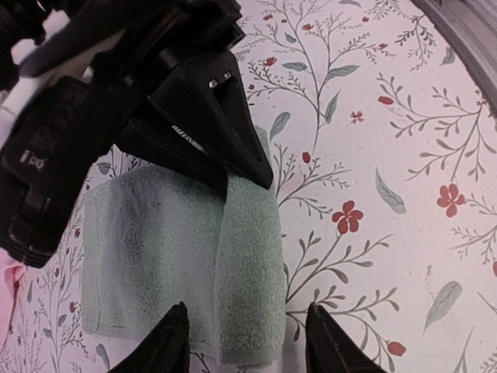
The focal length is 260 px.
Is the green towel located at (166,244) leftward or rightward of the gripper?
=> Left, as far as I can tell.
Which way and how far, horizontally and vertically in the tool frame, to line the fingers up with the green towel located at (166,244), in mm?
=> Go 56 mm left and 27 mm down.
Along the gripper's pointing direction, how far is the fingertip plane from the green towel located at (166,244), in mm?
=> Close to 78 mm.
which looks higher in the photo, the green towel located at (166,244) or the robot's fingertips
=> The green towel located at (166,244) is higher in the photo.
